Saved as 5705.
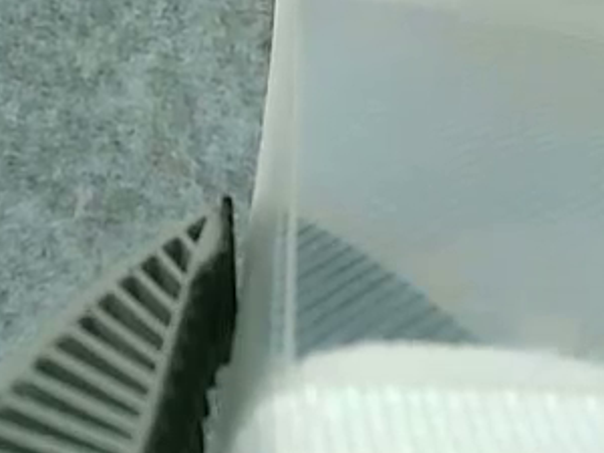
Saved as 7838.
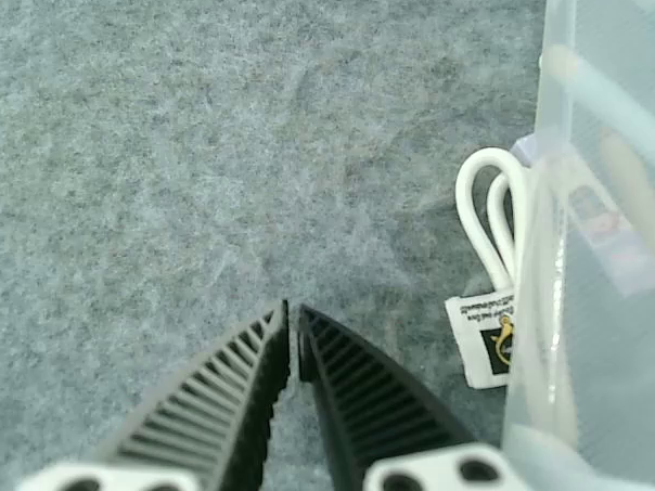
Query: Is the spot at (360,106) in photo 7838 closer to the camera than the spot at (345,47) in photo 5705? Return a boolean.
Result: True
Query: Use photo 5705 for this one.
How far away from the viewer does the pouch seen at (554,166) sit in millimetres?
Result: 257
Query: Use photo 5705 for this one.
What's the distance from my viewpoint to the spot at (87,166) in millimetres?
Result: 254
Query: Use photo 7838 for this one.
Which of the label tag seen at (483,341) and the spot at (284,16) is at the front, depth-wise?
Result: label tag seen at (483,341)
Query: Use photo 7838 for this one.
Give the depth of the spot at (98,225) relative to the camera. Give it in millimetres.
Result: 177
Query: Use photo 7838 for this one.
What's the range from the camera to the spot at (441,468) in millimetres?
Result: 72
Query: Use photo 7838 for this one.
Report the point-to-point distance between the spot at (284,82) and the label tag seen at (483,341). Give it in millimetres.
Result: 111
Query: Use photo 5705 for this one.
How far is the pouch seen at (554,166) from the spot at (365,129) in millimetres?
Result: 58
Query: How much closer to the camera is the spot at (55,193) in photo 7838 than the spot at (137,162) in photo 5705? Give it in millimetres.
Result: 73
